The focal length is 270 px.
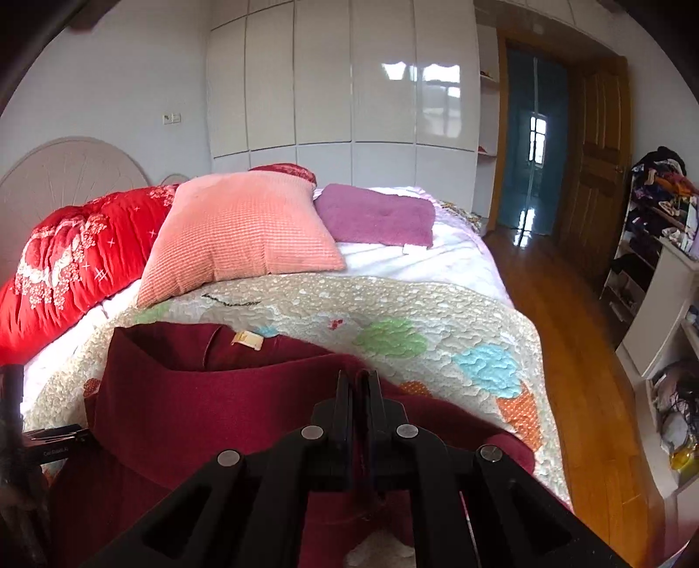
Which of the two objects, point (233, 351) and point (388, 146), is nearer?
point (233, 351)

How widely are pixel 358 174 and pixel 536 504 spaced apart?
6.519ft

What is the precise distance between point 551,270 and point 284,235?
2.132 meters

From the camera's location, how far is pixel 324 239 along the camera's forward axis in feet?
1.538

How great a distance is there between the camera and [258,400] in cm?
20.3

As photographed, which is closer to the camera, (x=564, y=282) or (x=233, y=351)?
(x=233, y=351)

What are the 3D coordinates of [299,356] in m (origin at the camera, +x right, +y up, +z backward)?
(-0.060, -0.053, -0.313)

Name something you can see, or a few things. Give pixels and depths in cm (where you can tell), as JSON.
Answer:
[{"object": "wooden floor", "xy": [568, 328], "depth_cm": 115.1}, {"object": "red fabric", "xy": [197, 406]}, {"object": "door", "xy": [599, 144]}, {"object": "purple cushion", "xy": [376, 214], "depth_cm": 68.7}, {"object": "red embroidered duvet", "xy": [66, 262]}, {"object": "pink pillow", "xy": [236, 232], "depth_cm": 42.4}]

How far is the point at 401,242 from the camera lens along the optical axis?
593mm

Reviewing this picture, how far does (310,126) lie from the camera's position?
1.590 meters

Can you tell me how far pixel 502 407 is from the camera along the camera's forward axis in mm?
251

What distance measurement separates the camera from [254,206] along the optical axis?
1.458 ft

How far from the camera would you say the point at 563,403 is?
797mm

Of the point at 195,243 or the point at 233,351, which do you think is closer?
the point at 233,351

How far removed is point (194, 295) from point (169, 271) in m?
0.067

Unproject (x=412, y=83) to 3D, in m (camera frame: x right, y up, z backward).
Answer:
(0.410, 1.505, -1.278)

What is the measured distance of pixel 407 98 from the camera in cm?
135.2

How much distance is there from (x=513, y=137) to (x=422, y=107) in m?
1.313
